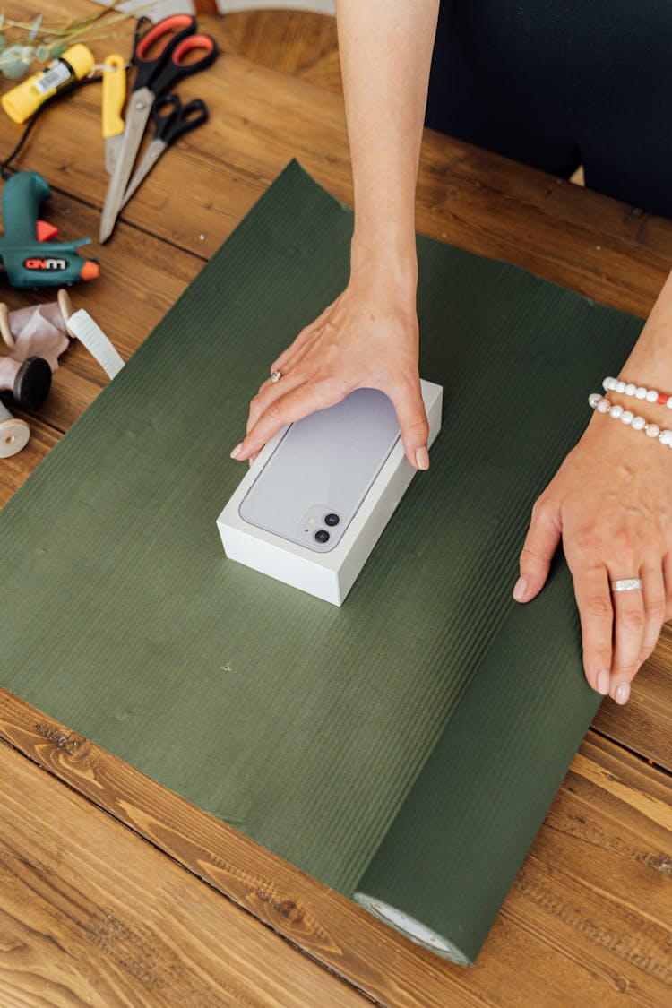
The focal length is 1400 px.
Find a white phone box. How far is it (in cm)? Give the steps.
Location: (323, 493)
Edge pixels: (255, 570), (422, 382)
Size in the image = sqrt((422 - 255)**2 + (570 - 382)**2) = 251 px
Physical size ~ 17.5 cm
Depth = focal length * physical size / size in the image = 1400 * 17.5 / 251 = 97.6 cm
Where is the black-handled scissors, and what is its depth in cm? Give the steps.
Location: (153, 81)
Edge pixels: (99, 236), (187, 14)
Size in the image = sqrt((187 - 99)**2 + (236 - 14)**2) = 239 px
Physical size ~ 21.3 cm
Depth = focal length * physical size / size in the image = 1400 * 21.3 / 239 = 124.8 cm
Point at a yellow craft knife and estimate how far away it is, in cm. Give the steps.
Location: (113, 107)
Edge pixels: (111, 174), (115, 53)
Size in the image = sqrt((115 - 111)**2 + (174 - 53)**2) = 121 px
Physical size ~ 10.7 cm
Depth = focal length * physical size / size in the image = 1400 * 10.7 / 121 = 123.8 cm
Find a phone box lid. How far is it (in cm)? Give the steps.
Location: (354, 538)
Edge pixels: (253, 567), (440, 425)
Size in the image = sqrt((440 - 253)**2 + (567 - 425)**2) = 235 px
Physical size ~ 16.4 cm
Depth = focal length * physical size / size in the image = 1400 * 16.4 / 235 = 97.7 cm
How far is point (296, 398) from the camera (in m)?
0.99
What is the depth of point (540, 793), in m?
0.90
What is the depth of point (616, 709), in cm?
96.4
